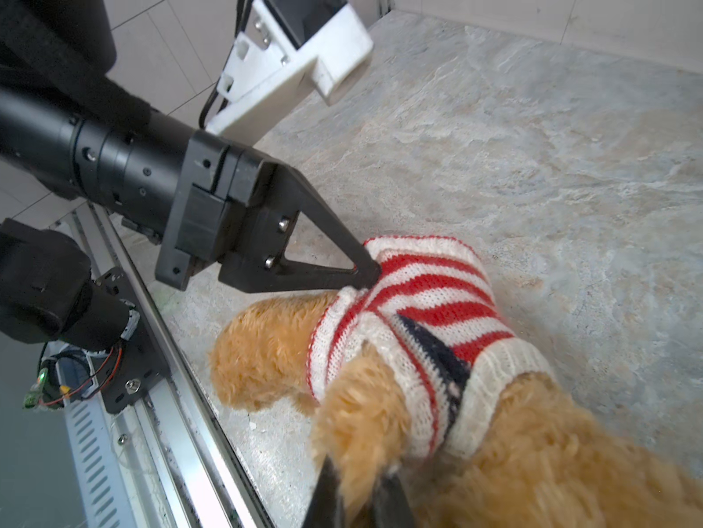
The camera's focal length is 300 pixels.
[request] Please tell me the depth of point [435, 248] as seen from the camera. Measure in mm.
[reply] Depth: 185 millimetres.
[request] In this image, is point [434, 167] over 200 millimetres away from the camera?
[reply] Yep
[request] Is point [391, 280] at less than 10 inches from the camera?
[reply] Yep
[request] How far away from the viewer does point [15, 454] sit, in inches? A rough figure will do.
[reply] The camera is 12 inches from point [15, 454].
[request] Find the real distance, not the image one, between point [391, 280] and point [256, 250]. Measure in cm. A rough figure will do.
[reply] roughly 7 centimetres
